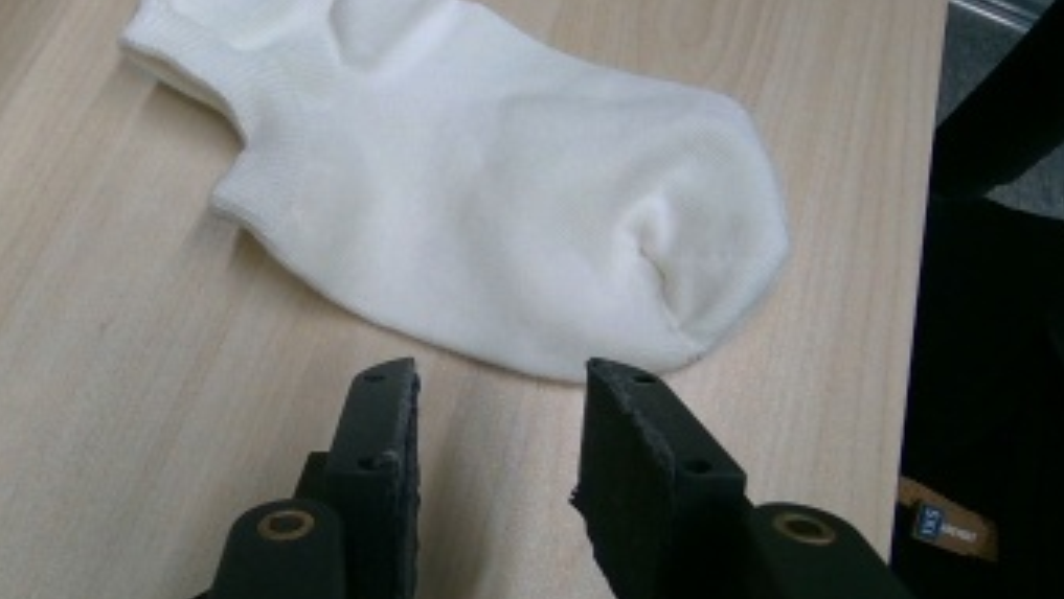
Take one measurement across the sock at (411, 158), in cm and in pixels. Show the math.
True size ~ 14.7 cm
Opposite edges: (133, 55), (766, 290)
Apparent size = sqrt((766 - 133)**2 + (290 - 55)**2) = 675 px
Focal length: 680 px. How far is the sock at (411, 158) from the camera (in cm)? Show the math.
Distance from the camera = focal length * true size / apparent size = 680 * 14.7 / 675 = 14.8 cm
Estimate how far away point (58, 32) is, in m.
0.149
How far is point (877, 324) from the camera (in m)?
0.161
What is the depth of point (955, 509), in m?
0.244
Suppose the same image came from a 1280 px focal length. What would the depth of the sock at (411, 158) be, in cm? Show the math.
Distance from the camera = focal length * true size / apparent size = 1280 * 14.7 / 675 = 27.9 cm
